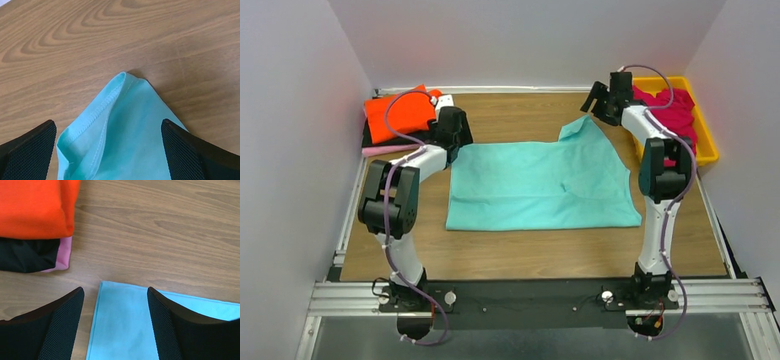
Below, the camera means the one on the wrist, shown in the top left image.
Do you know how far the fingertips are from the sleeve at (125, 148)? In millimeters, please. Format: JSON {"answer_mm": 71}
